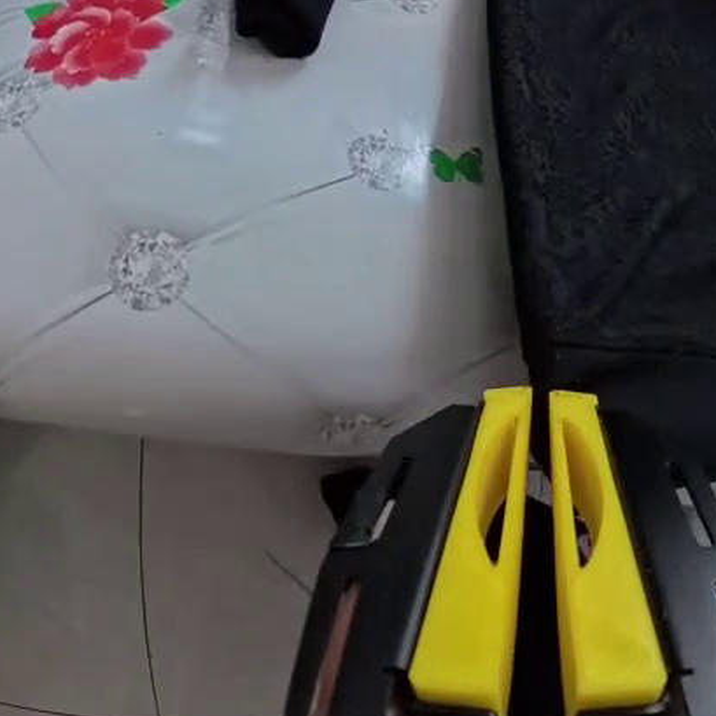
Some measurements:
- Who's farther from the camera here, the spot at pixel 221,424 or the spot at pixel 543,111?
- The spot at pixel 543,111 is deeper.
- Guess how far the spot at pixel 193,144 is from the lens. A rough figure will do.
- The spot at pixel 193,144 sits about 23 centimeters away.
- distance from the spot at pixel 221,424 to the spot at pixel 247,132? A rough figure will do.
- Somewhere around 14 centimeters.
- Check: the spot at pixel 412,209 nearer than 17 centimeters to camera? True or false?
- false
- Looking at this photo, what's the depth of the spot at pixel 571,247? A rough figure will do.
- I'd say 26 centimeters.
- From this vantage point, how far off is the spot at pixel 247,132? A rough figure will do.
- It's about 24 centimeters away.
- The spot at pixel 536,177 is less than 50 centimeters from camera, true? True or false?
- true
